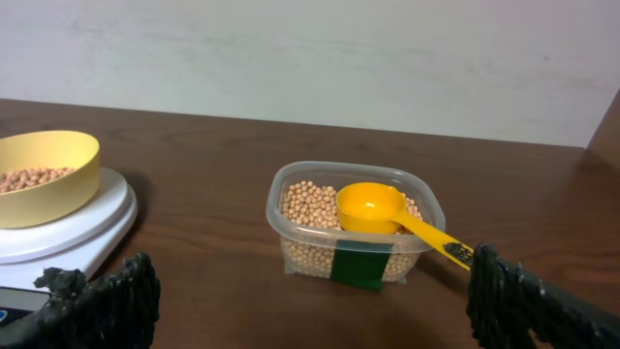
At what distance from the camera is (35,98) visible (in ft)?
1.966

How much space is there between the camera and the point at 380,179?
34.0 centimetres

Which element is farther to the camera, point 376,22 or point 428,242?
point 376,22

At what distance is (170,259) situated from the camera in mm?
306

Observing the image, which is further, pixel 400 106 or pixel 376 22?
pixel 400 106

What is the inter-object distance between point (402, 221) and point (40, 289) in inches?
11.58

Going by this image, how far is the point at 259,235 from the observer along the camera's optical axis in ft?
1.126

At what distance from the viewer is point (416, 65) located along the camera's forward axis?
55.8 centimetres

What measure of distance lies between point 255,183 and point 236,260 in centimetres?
13.7

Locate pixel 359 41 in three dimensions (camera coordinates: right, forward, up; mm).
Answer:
(90, 538, 226)

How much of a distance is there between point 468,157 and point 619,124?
11.79 inches

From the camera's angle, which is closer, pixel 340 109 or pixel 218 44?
pixel 218 44

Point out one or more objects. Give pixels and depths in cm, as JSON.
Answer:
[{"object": "pale yellow bowl", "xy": [46, 188], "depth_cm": 25.6}, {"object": "yellow scoop", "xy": [373, 209], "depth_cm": 30.7}, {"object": "white scale", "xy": [67, 231], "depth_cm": 27.6}]

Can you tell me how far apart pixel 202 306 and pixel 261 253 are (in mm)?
76

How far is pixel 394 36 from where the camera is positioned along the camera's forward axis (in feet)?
1.751

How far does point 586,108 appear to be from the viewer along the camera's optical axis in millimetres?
591

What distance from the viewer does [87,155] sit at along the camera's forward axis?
0.326 m

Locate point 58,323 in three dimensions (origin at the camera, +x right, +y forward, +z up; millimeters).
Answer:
(-48, 60, -29)
